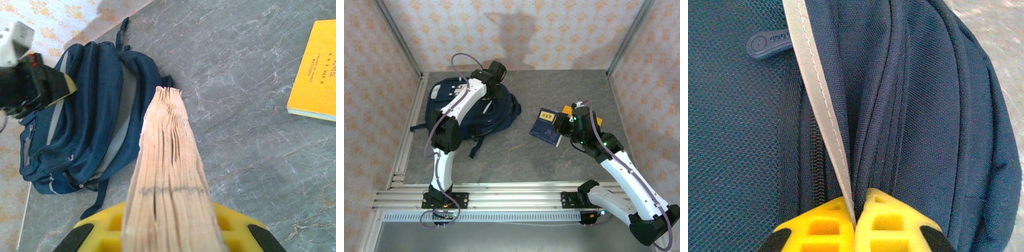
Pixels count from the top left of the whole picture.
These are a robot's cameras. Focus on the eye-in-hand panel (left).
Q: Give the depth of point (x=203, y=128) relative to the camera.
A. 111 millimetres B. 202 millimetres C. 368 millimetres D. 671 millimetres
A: C
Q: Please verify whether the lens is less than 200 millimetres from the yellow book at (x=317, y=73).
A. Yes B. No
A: B
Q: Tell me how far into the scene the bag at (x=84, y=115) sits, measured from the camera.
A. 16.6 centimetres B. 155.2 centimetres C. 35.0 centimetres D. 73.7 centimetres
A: C
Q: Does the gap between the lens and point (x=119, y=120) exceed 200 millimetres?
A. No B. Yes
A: B
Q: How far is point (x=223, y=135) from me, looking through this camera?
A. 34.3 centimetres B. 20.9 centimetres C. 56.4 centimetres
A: A
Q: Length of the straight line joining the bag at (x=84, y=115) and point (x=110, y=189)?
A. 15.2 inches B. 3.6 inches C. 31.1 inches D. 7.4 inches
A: D
